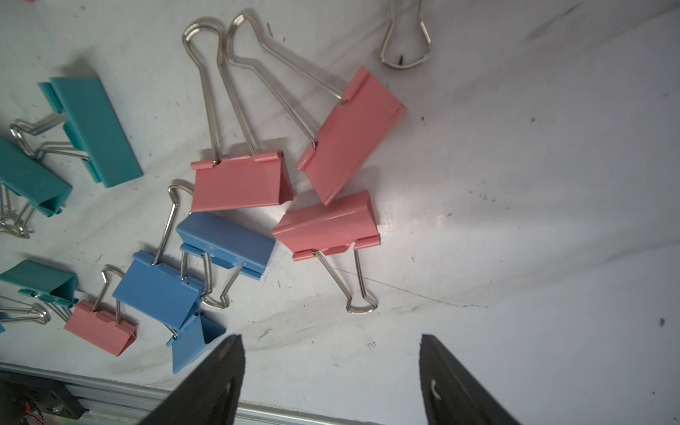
With depth held fixed, what translation aligns the gripper with the pink binder clip located at column 369, row 111? I need it in centimeters.
Translate 1.5 centimetres to the right and 7.9 centimetres up.
What's the forward offset of the teal clip located at column 57, row 282 from the fingertips along the tool axis? I need it in centimeters.
8.2 centimetres along the approach axis.
Is the blue clip located at column 199, row 331 within a radius of 30 centimetres around the gripper fingertips? (Y/N)
Y.
Is it a move to the right to line the TCP up with the teal clip located at column 57, row 282? (Y/N)
N.
How far does the arm still need to advance before the fingertips are even with the pink binder clip located at column 369, row 111? I need it in centimeters.
Still 4.1 centimetres.
